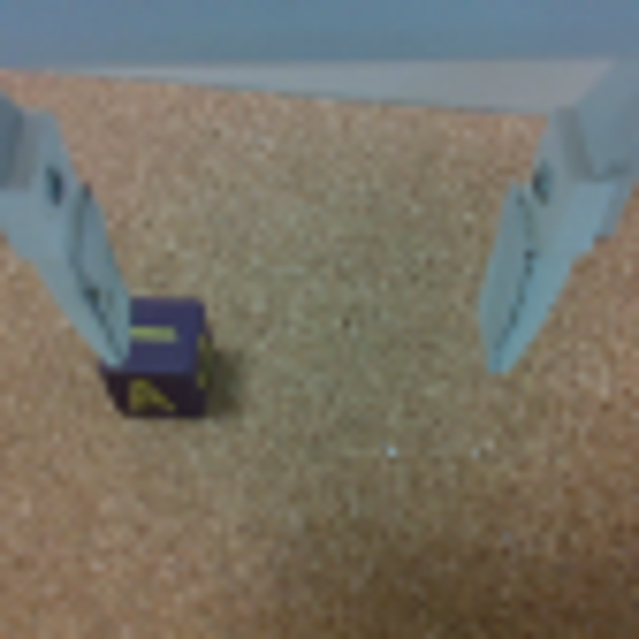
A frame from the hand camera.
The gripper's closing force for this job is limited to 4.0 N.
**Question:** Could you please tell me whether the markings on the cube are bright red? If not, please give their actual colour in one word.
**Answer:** Yellow

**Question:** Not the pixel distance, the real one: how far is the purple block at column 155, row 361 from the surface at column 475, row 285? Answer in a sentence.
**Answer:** The surface at column 475, row 285 lies at a distance from the purple block at column 155, row 361 of about 15cm.

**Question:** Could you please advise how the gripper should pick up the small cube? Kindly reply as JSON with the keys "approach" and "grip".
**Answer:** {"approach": "Centre the open fingers over the cube, then lower them so one is on each side.", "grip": "Close gently on two opposite faces and check the hold before lifting."}

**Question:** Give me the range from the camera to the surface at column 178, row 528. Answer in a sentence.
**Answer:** Looking through the camera, the surface at column 178, row 528 is about 29cm away.

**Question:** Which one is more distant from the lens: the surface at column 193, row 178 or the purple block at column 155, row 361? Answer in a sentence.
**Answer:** From the camera's viewpoint, the farther of the surface at column 193, row 178 and the purple block at column 155, row 361 is the surface at column 193, row 178.

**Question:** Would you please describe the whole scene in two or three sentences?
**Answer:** Two pale gripper fingers reach in from the left and right over a speckled brown surface. A small dark cube with markings sits near the left finger, partly hidden by its tip. A blue-grey area and a pale strip run along the top of the view.

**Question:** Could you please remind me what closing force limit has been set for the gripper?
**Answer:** The closing force limit is 4.0 N.

